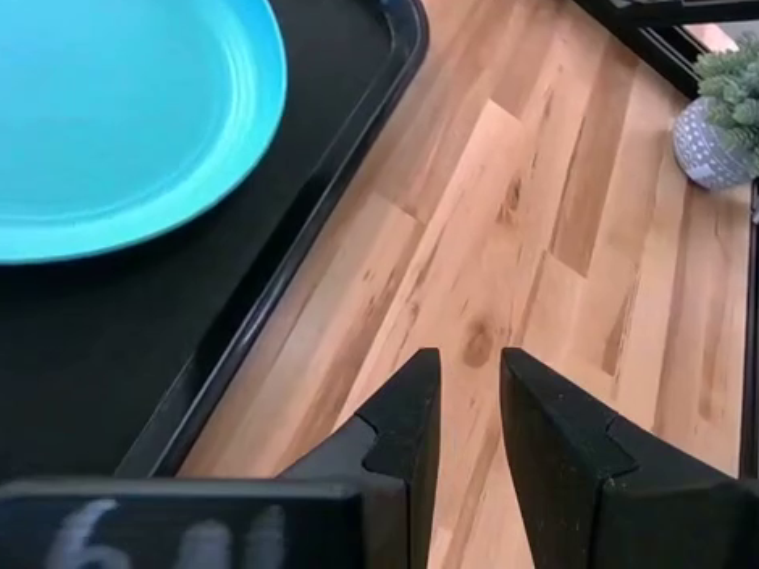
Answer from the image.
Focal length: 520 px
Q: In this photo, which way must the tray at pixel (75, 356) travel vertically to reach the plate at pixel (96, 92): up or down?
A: up
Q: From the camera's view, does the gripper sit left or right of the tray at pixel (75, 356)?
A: right
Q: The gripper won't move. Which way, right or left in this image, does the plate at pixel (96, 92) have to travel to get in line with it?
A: right
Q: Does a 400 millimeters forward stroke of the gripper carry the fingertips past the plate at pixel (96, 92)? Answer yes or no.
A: yes
